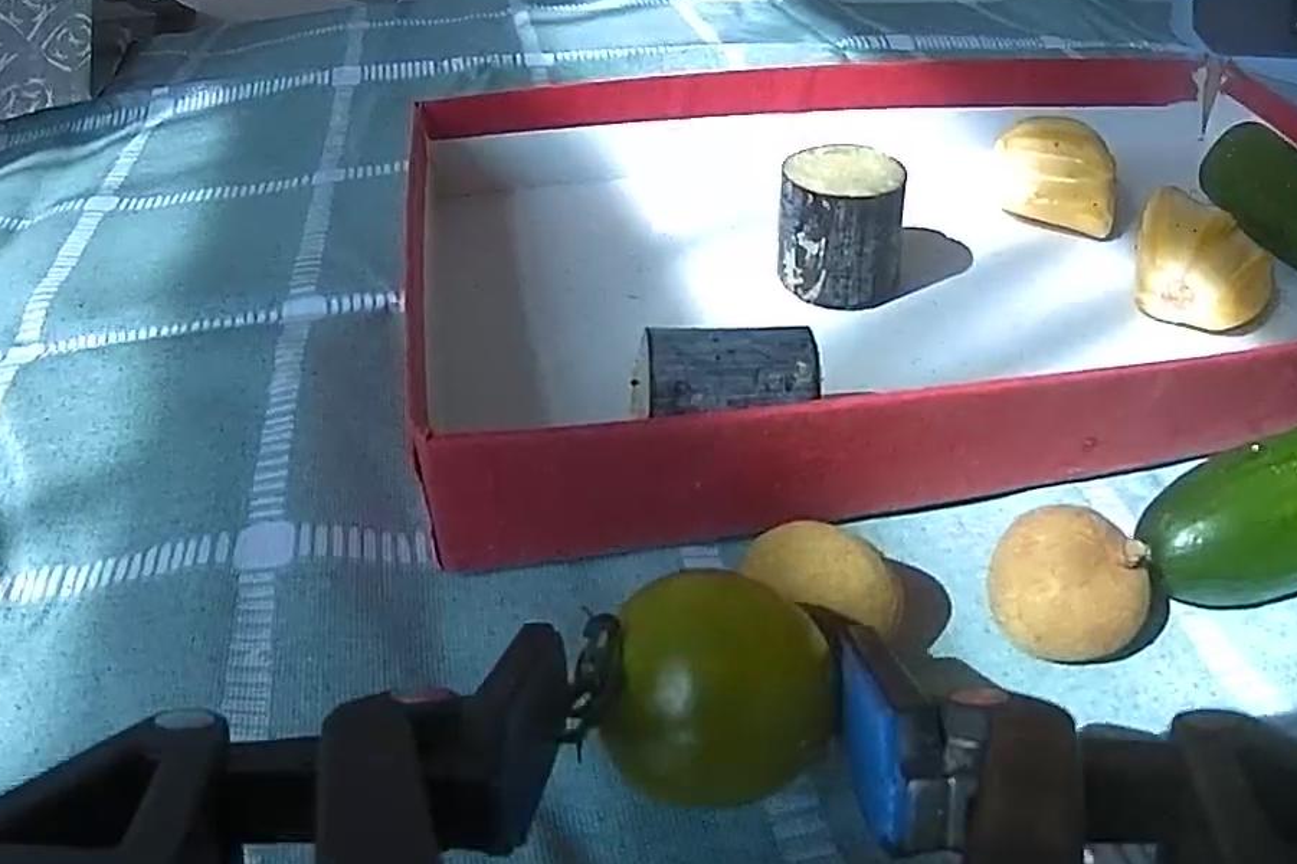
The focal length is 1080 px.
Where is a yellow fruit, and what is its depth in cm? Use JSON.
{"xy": [812, 562], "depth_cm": 16.8}
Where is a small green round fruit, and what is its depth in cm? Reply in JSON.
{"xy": [717, 710], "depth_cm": 13.2}
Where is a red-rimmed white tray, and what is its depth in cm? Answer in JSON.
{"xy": [573, 216], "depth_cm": 32.4}
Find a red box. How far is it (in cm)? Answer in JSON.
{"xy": [573, 490], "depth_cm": 19.4}
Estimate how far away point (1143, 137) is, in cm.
38.8
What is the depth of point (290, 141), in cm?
39.9
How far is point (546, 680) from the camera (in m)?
0.12
